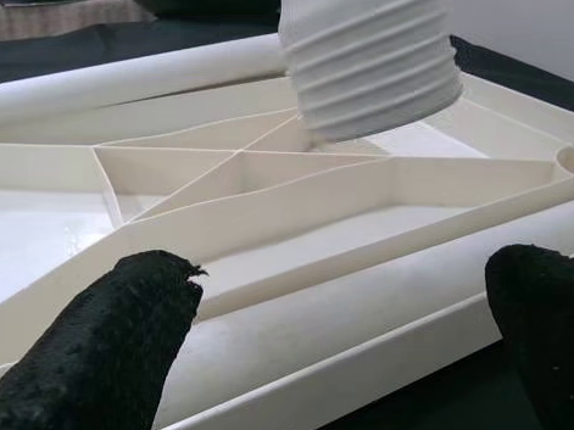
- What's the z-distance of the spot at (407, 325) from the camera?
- 17.2 cm
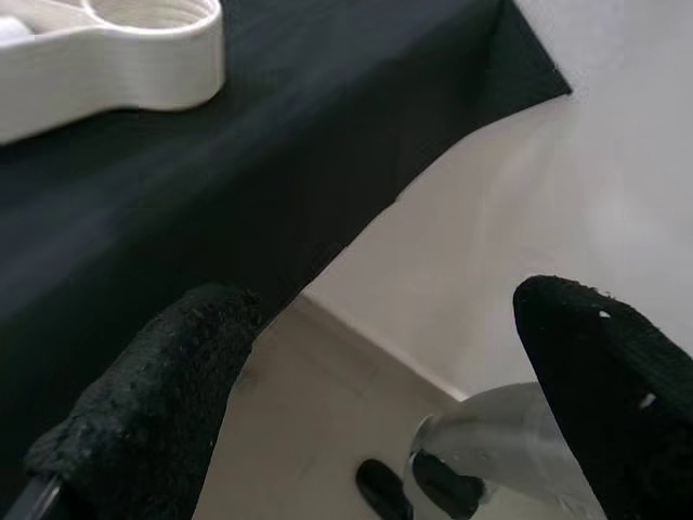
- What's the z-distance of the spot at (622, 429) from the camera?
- 6.6 cm
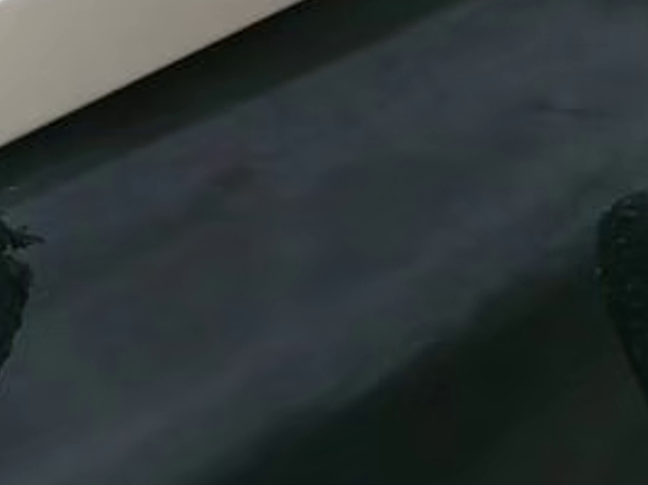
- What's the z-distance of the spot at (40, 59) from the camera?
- 19.1 cm
